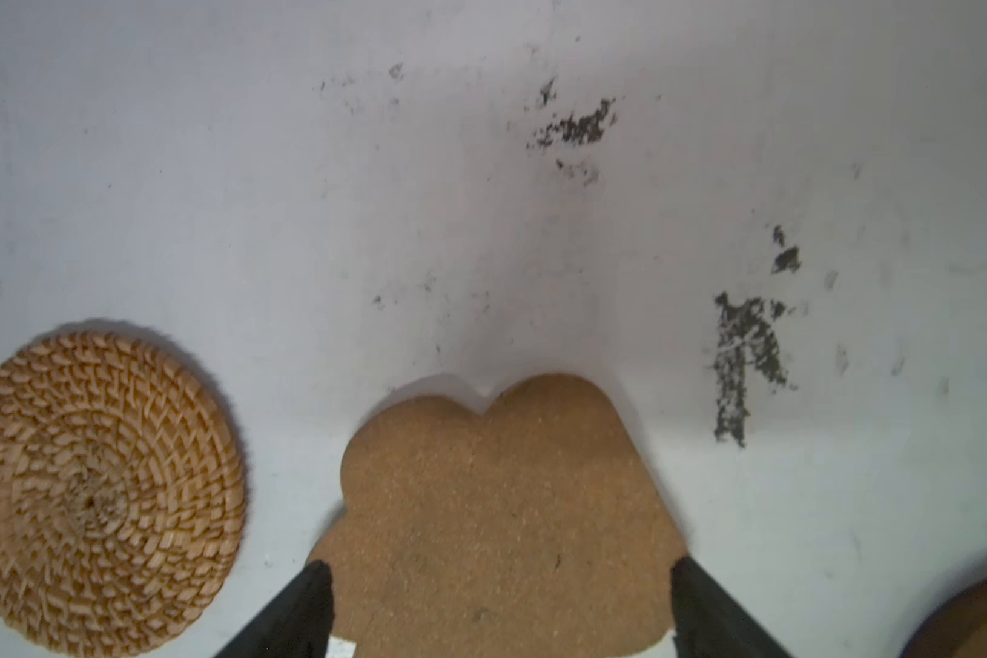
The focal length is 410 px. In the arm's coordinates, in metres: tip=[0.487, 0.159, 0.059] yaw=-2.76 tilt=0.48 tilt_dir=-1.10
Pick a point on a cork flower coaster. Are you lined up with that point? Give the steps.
Cork flower coaster: pixel (490, 505)
Where the gripper would land: (508, 515)
Offset right in the image ≈ -0.006 m
Offset up in the image ≈ 0.003 m
Image right, in the arm's axes = (cos(yaw), sin(yaw)) = (cos(-2.76), sin(-2.76)) = (-0.928, -0.372)
Image up, in the arm's axes = (-sin(yaw), cos(yaw)) = (0.372, -0.928)
Move = offset right · image right + offset up · image up = -0.006 · (-0.928, -0.372) + 0.003 · (0.372, -0.928) = (0.007, -0.001) m
Target = tip + move = (0.487, 0.159) + (0.007, -0.001) = (0.494, 0.158) m
Distance to move = √(0.007² + (-0.001)²) = 0.007 m
Lined up (within 0.02 m)? 0.007 < 0.02, so yes
